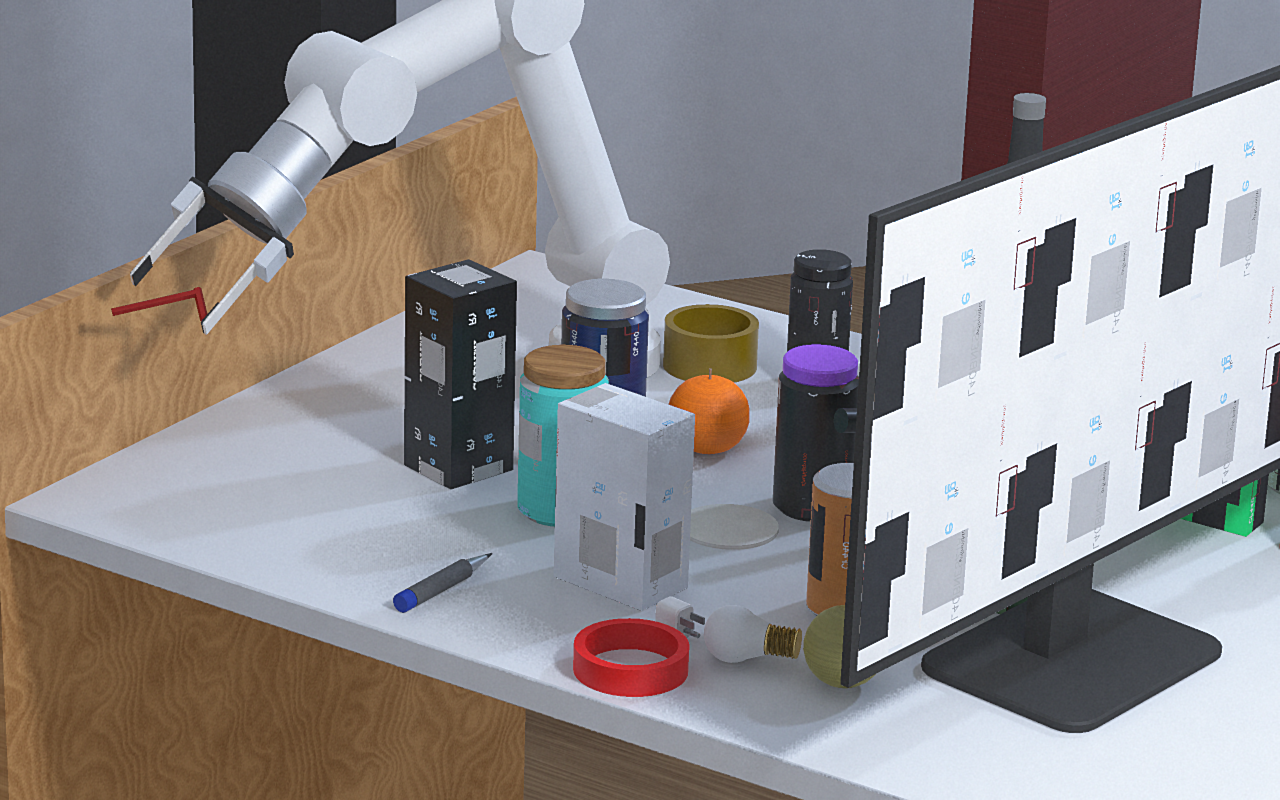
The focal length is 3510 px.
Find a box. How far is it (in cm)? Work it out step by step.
Pixel: (623, 495)
Edge pixels: (618, 601), (627, 391)
Apparent size = √((627 - 618)² + (601 - 391)²) = 210 px
True size ≈ 17.7 cm
Distance = focal length · true size / apparent size = 3510 · 17.7 / 210 = 295.8 cm
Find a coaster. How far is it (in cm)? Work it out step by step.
Pixel: (732, 526)
Edge pixels: (691, 527), (778, 527)
Apparent size = 778 - 691 = 87 px
True size ≈ 7.7 cm
Distance = focal length · true size / apparent size = 3510 · 7.7 / 87 = 310.7 cm
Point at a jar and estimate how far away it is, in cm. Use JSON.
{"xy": [820, 299], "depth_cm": 335.1}
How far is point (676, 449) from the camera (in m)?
2.92
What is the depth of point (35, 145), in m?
5.71
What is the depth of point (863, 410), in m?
2.56
